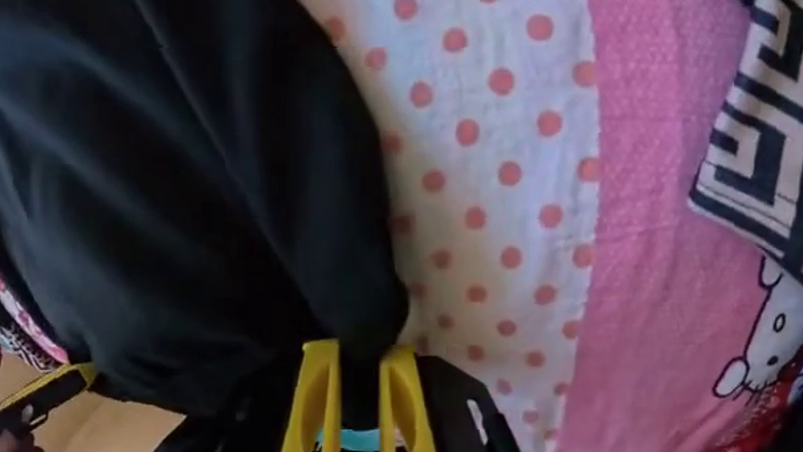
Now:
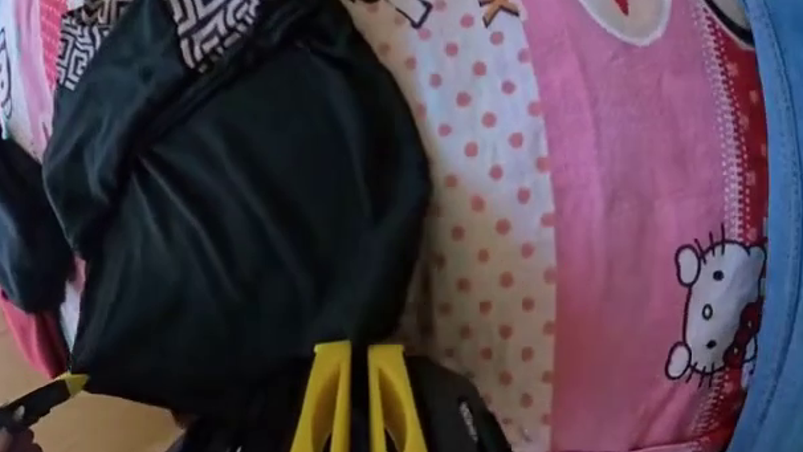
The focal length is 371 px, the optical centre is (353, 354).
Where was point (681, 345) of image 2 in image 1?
[740, 360]
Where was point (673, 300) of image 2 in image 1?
[738, 305]
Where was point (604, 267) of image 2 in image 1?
[668, 251]
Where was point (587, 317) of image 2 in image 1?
[631, 319]
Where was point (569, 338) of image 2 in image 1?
[600, 345]
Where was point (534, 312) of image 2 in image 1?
[555, 307]
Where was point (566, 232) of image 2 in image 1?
[618, 193]
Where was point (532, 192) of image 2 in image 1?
[567, 122]
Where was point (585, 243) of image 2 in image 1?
[644, 213]
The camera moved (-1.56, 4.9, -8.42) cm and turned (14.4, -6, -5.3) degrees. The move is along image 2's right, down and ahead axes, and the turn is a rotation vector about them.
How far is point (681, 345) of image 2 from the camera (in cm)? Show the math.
Same point in image 1: (740, 360)
Lens distortion: too large to triangulate
Estimated depth ≈ 17.0 cm
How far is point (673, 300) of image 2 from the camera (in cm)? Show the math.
Same point in image 1: (738, 305)
Lens distortion: too large to triangulate
Estimated depth ≈ 16.5 cm
